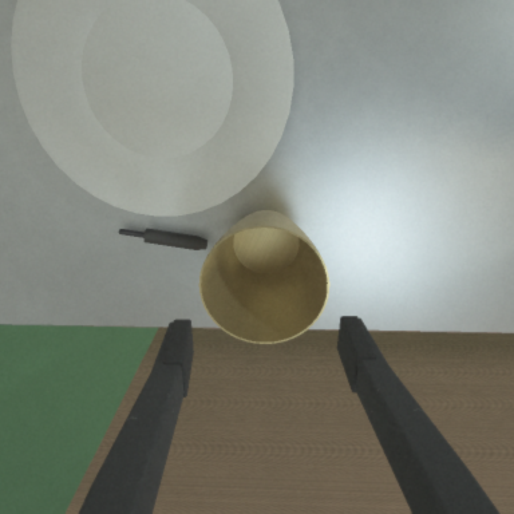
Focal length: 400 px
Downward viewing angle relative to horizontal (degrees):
69°
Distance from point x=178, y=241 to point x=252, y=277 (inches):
2.2 inches
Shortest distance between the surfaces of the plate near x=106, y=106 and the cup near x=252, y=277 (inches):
0.6 inches
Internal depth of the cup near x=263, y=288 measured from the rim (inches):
2.7 inches
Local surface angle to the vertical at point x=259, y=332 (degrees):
5°
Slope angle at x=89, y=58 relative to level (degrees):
1°
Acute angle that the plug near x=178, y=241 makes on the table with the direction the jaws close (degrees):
9°
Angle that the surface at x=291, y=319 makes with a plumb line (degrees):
7°
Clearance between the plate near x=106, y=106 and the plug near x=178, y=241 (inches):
0.6 inches
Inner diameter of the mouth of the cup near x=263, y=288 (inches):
2.6 inches
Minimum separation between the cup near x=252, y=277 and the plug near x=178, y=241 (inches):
0.6 inches
